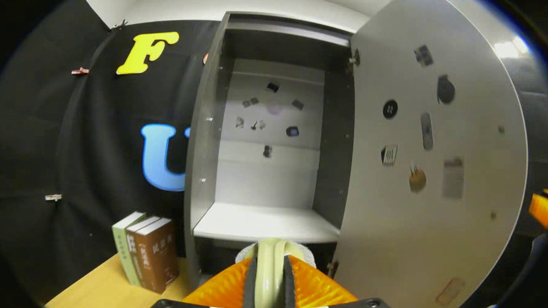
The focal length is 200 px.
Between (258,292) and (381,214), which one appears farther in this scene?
(381,214)

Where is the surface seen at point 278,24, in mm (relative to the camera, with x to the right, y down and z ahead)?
(17, -427, 447)

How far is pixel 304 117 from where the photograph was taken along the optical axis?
70.5 cm

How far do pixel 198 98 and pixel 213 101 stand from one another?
0.380 feet

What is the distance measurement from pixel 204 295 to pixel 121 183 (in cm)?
86.9

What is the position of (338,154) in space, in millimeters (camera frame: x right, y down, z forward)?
(182, 0, 534)

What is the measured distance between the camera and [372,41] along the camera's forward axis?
344 mm

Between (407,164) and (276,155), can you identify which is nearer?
(407,164)

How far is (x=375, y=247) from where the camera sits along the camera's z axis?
0.272 meters

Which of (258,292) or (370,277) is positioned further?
(370,277)

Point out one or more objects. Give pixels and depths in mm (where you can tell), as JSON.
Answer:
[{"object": "wooden table", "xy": [98, 305]}, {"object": "open cabinet", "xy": [270, 146], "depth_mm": 684}, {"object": "smooth pale door", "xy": [429, 176], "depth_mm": 199}]

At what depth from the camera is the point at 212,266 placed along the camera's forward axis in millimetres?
471

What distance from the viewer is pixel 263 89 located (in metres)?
0.697

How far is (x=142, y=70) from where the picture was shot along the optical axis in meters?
0.694

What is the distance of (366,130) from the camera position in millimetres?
379

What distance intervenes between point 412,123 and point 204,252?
1.960 ft

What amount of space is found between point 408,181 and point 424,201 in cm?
4.7

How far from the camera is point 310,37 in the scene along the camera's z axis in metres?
0.456
